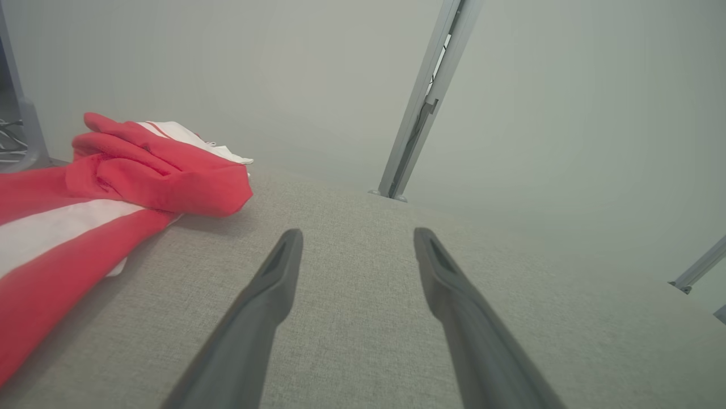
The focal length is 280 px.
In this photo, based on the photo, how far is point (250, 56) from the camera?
1.917 ft

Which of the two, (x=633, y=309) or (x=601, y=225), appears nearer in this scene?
(x=633, y=309)

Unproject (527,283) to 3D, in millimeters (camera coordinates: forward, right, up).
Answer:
(329, 197, -102)

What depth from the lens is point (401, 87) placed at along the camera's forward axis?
2.005ft

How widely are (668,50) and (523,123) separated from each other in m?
0.33

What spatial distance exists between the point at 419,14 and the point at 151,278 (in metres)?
0.60

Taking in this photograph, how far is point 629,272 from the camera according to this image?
479 millimetres

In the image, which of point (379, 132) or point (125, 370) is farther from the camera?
point (379, 132)

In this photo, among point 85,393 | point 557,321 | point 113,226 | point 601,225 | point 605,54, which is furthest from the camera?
point 601,225

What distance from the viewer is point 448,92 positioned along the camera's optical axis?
2.044ft

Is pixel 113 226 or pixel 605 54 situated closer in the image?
pixel 113 226

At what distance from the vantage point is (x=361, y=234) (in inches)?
12.72

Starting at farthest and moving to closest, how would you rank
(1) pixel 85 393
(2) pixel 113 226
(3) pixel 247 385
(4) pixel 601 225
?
(4) pixel 601 225, (2) pixel 113 226, (1) pixel 85 393, (3) pixel 247 385

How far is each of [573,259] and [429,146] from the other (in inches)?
14.72

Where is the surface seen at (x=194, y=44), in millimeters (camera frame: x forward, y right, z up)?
(573, -349, 321)

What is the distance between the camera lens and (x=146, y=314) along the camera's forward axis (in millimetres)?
181

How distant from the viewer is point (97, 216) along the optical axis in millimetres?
204

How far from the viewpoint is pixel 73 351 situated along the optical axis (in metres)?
0.15

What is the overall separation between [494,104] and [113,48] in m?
0.84

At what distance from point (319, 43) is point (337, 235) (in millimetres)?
448

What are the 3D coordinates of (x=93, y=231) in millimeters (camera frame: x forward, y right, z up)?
(188, -186, -23)

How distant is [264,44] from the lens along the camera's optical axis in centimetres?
57.2

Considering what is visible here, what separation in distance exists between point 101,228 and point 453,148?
65.4 centimetres
